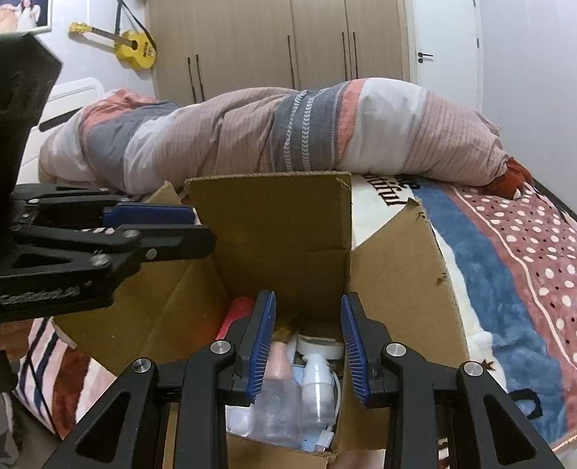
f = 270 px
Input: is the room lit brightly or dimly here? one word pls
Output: Brightly
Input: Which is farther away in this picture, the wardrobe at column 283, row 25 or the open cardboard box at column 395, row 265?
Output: the wardrobe
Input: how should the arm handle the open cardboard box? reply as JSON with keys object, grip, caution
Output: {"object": "open cardboard box", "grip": "gentle pinch on a side wall", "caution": "keep it upright so the contents don't spill"}
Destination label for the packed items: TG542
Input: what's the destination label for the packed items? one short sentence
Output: The destination label for the packed items is TG542.
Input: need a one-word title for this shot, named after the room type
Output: Bedroom
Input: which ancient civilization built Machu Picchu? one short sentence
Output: Machu Picchu was built by the Inca.
